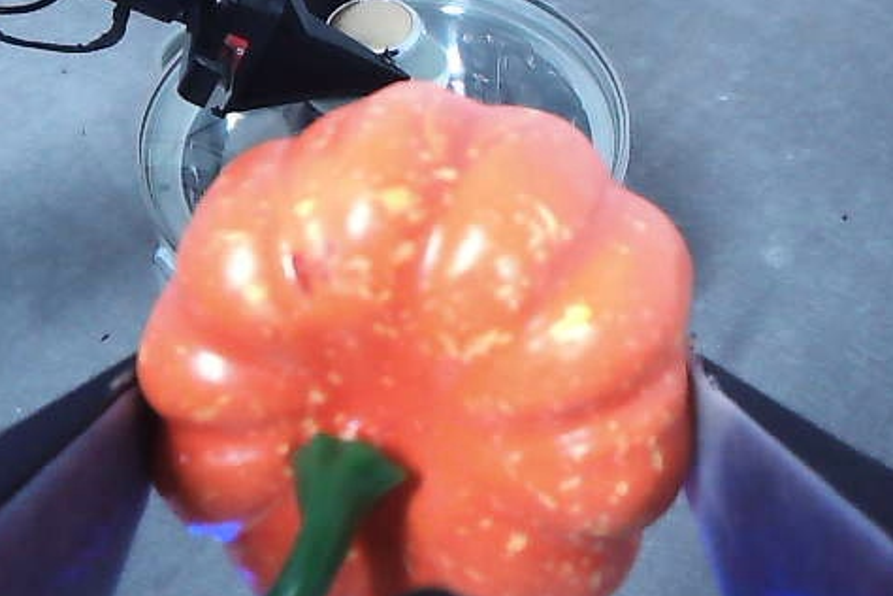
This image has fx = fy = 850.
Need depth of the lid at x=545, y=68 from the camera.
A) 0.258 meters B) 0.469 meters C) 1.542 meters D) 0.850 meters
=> B)
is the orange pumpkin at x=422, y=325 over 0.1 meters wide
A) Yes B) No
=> B)
